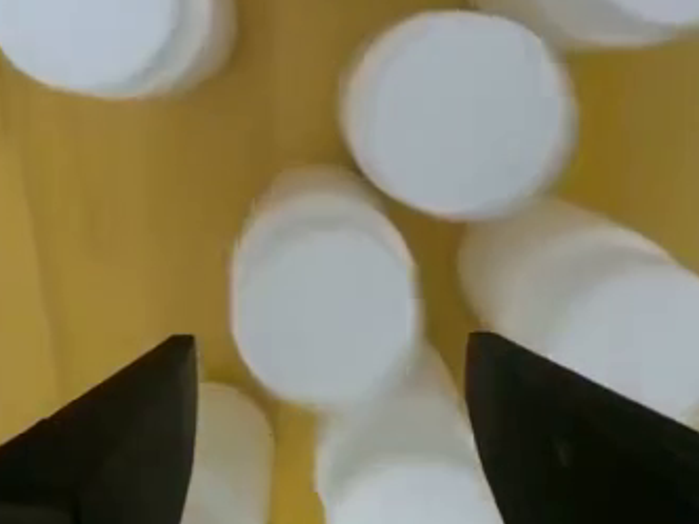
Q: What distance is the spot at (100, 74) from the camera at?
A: The estimated depth of the spot at (100, 74) from the camera is 0.117 m.
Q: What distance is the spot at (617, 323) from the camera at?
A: The estimated depth of the spot at (617, 323) from the camera is 0.131 m.
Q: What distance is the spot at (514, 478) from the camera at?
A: The estimated depth of the spot at (514, 478) from the camera is 0.092 m.
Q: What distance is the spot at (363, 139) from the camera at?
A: The estimated depth of the spot at (363, 139) from the camera is 0.119 m.
